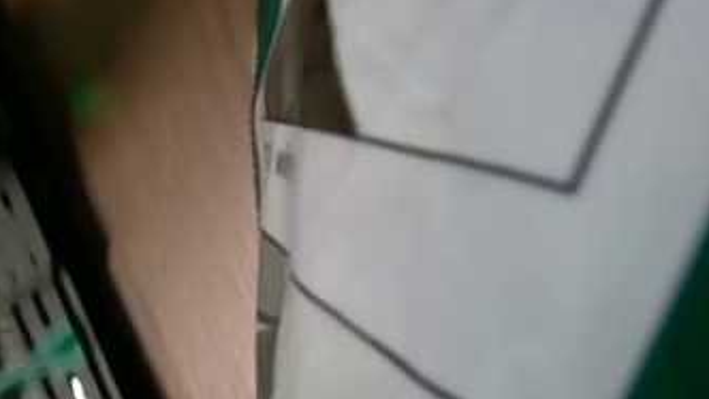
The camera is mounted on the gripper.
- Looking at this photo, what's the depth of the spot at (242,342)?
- 317 millimeters.
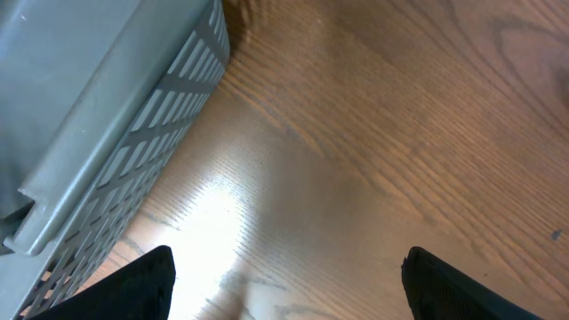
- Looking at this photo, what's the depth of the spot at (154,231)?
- 388 millimeters.
